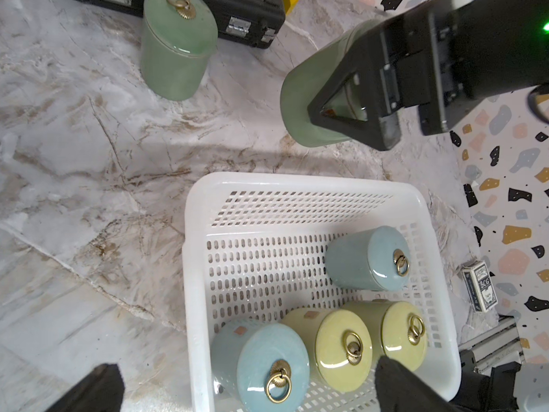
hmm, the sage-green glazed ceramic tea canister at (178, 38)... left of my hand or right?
left

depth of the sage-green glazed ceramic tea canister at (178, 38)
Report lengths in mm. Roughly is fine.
around 273 mm

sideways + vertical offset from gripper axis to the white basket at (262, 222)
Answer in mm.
18 mm right, 66 mm down

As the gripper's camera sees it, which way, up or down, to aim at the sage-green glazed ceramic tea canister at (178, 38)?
up

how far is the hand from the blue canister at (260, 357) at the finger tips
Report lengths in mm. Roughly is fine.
around 159 mm

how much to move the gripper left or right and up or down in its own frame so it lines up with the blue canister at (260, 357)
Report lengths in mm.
10 mm right, 122 mm down

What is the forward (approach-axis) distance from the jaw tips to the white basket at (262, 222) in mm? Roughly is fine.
around 247 mm

